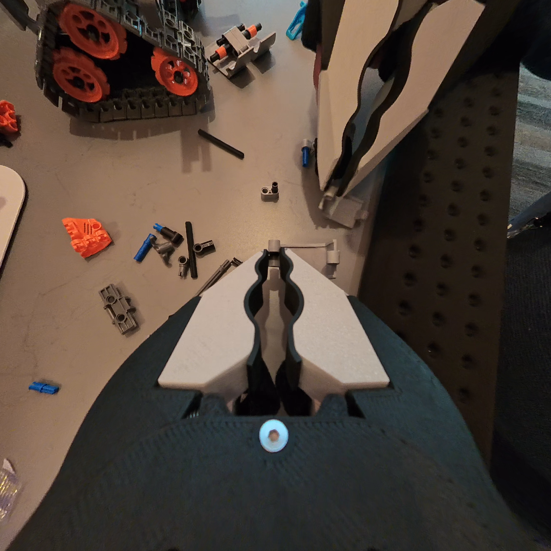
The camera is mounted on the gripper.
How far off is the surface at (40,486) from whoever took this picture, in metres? I'd say 0.147 m.
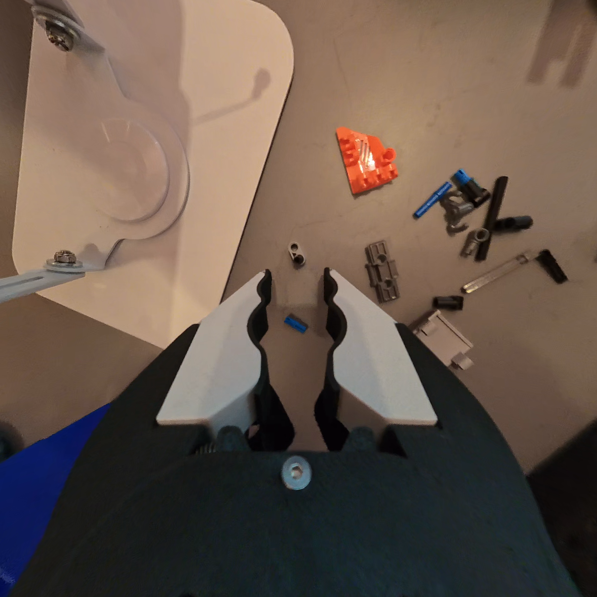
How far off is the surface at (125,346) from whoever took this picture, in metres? I'd say 0.202 m.
